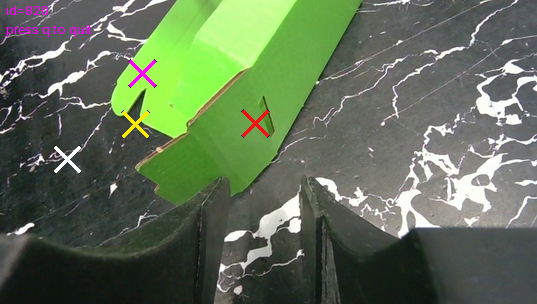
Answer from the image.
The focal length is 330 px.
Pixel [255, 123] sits 0.146 m from the camera.
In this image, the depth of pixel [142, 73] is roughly 0.225 m.
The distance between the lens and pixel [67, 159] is 0.213 m.
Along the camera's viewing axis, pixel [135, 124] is 0.214 m out.
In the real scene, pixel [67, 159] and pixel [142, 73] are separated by 0.074 m, point to point.
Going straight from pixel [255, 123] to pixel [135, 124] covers 0.106 m.
